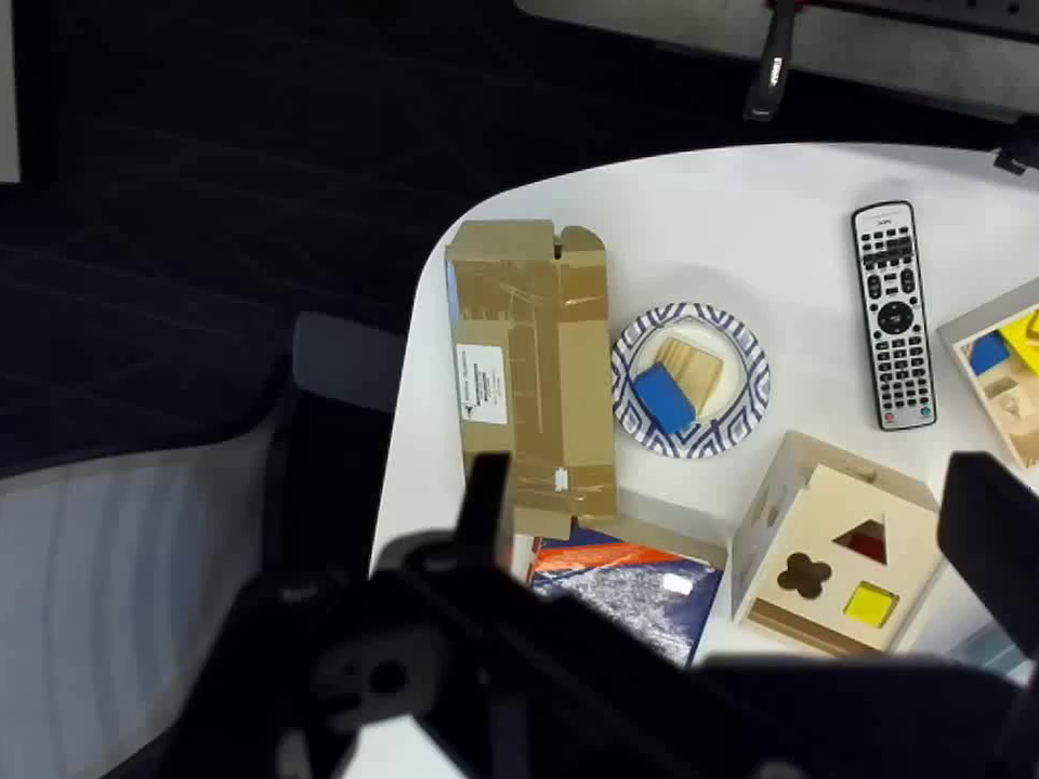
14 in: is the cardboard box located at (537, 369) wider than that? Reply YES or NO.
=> NO
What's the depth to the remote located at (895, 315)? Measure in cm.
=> 70.0 cm
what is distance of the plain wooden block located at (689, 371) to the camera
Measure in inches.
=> 29.7 in
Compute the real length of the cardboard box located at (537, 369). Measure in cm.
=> 30.0 cm
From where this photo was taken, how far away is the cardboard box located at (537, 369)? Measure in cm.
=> 71.9 cm
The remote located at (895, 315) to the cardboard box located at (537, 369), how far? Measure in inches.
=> 12.6 in
